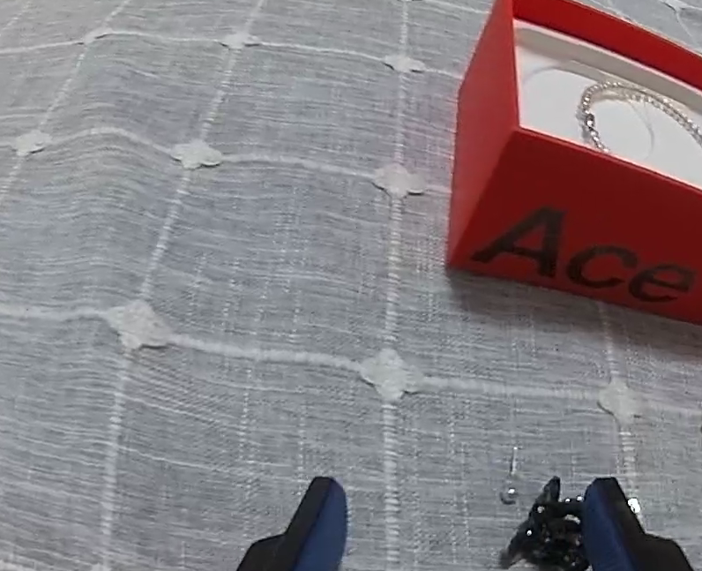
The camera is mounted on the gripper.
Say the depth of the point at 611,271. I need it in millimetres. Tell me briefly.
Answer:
The point at 611,271 lies at roughly 153 mm from the camera.
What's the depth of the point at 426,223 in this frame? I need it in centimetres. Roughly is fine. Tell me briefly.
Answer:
The estimated depth of the point at 426,223 from the camera is 18 cm.
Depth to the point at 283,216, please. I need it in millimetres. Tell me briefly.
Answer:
The camera is separated from the point at 283,216 by 170 mm.
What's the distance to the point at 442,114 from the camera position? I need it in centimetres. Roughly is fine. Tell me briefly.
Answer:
Measured from the camera, the point at 442,114 is 21 cm away.
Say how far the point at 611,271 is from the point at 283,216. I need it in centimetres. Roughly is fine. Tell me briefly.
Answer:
The 3D distance between the point at 611,271 and the point at 283,216 comes to 10 cm.
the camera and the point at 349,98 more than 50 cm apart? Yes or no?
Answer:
No.
